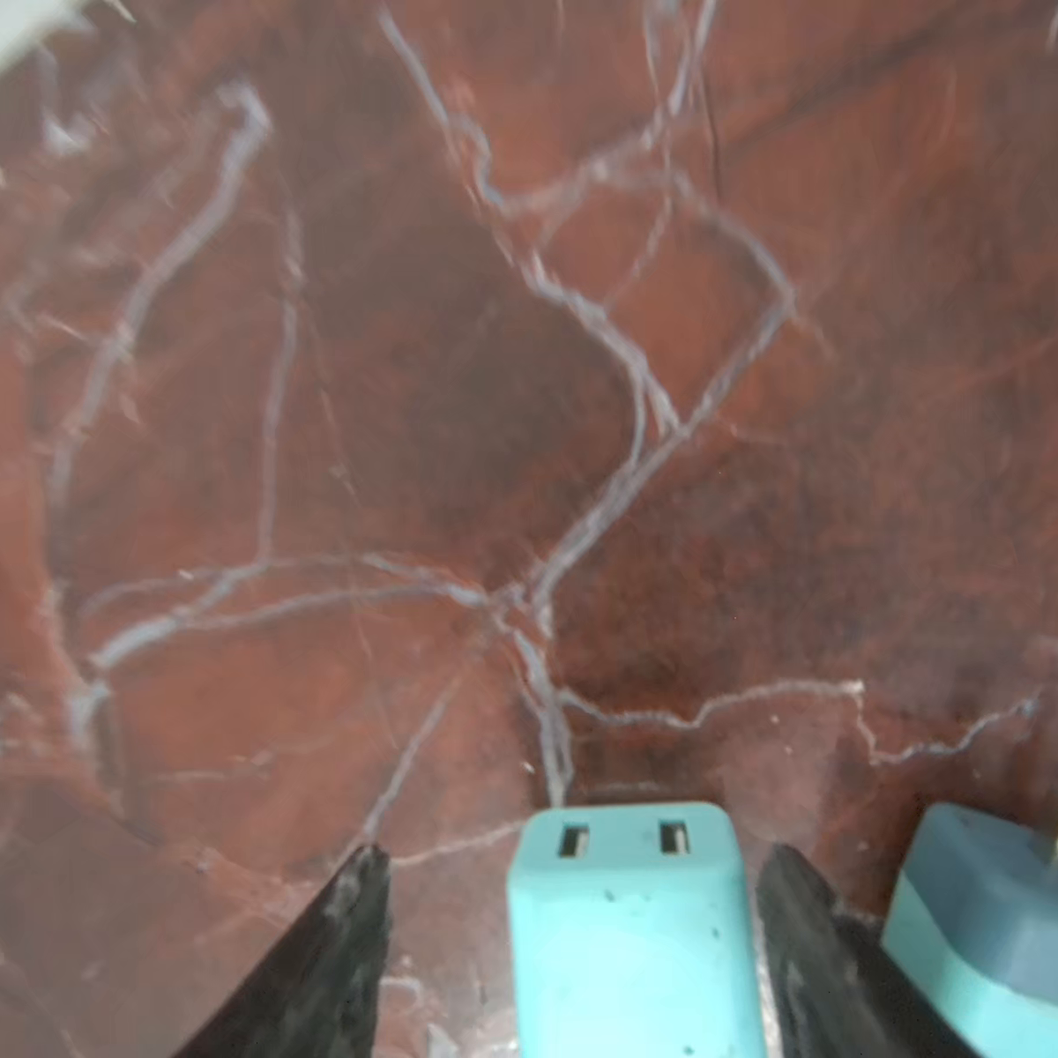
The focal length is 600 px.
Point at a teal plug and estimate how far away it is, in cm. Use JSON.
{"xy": [627, 883], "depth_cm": 9.1}
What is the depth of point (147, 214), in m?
0.126
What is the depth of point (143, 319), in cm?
12.8
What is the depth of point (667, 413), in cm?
11.6
